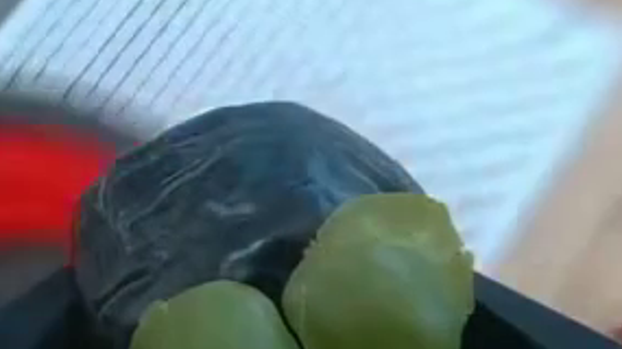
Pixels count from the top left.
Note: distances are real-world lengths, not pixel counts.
point (x=350, y=341) distance from point (x=247, y=5):
22.8 cm
depth of point (x=295, y=282):
8.3 cm
distance between point (x=295, y=282) and point (x=286, y=90):
20.0 cm
which nearer point (x=383, y=11) vs point (x=350, y=341):
point (x=350, y=341)
point (x=409, y=114) distance from lens:
27.7 cm
3D dist point (x=409, y=114) to point (x=160, y=86):
9.7 cm
